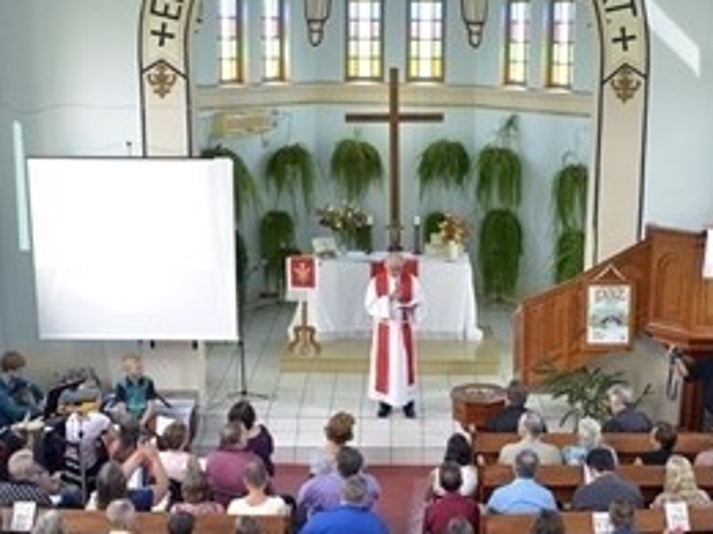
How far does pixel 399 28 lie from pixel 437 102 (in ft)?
3.56

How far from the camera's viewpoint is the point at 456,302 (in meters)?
12.7

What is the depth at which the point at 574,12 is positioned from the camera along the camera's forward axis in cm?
1501

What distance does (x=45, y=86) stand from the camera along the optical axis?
35.6 feet

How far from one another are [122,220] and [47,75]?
1472 mm

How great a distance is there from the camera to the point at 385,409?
11195 mm

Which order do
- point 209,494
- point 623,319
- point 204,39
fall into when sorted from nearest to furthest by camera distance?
point 209,494, point 623,319, point 204,39

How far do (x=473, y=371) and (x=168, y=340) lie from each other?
3.10 m

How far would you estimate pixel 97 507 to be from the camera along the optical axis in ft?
24.3

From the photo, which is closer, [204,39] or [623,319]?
[623,319]

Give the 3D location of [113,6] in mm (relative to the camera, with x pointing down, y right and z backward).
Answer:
(-2180, -2029, -10732)

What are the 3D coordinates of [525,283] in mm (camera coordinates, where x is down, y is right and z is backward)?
(211, 2134, -15799)

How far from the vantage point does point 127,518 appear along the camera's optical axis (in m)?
6.68

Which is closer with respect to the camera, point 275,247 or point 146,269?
point 146,269

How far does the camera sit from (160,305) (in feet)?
34.6

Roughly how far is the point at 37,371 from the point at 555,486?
210 inches

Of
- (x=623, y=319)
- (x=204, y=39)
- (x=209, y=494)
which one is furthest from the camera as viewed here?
(x=204, y=39)

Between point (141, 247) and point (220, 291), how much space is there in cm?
74

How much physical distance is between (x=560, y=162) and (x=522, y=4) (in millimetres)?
2090

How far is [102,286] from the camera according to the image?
10557 millimetres

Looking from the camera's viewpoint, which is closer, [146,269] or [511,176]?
[146,269]

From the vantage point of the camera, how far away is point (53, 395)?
10.2 meters

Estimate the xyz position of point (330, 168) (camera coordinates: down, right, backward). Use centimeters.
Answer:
(-123, -32, -1587)
